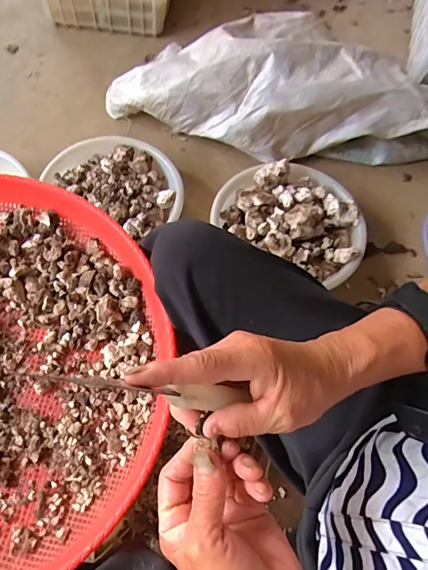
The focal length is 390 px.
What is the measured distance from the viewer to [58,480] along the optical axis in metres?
0.393

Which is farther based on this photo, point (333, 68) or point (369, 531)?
point (333, 68)

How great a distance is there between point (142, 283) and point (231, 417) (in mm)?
273

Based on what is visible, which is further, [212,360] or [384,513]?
[384,513]

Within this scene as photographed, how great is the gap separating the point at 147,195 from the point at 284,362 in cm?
67.3

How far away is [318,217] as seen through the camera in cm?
83.1

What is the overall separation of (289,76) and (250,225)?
30.6 centimetres

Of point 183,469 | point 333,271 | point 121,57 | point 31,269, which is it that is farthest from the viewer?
point 121,57

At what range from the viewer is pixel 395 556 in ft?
0.876

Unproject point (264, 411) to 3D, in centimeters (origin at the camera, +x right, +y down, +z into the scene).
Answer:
(2.9, 8.1, 24.5)

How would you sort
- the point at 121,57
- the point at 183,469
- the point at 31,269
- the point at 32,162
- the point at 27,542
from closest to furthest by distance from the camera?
the point at 183,469
the point at 27,542
the point at 31,269
the point at 32,162
the point at 121,57

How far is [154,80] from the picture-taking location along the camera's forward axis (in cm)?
89.2

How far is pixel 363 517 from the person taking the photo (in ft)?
0.973

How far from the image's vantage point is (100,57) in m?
1.113

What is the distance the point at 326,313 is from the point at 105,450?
0.915 ft

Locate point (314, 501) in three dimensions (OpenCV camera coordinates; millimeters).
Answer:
(90, 207, 371)

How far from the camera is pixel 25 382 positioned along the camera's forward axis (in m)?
0.436

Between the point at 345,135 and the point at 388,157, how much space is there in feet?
0.527

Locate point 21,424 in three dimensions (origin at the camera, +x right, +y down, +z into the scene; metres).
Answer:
(-0.231, 0.168, 0.414)

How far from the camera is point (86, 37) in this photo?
1143 millimetres

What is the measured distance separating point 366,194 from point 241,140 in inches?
12.63

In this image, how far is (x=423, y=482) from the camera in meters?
0.291

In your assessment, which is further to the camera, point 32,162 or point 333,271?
point 32,162
